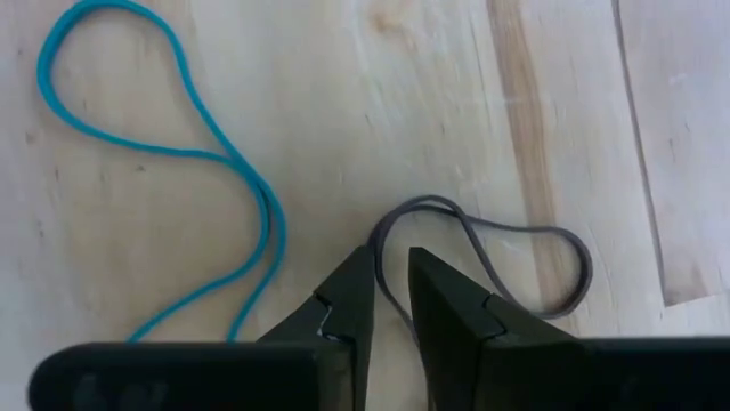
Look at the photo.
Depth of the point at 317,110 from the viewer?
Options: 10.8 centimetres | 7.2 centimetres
10.8 centimetres
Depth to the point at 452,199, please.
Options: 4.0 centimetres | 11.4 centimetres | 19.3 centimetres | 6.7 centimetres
11.4 centimetres
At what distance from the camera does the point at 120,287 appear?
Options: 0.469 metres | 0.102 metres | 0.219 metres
0.102 metres
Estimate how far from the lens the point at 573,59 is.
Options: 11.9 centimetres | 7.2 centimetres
11.9 centimetres
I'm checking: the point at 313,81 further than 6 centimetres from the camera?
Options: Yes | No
Yes
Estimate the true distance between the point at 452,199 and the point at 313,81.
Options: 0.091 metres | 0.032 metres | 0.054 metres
0.054 metres
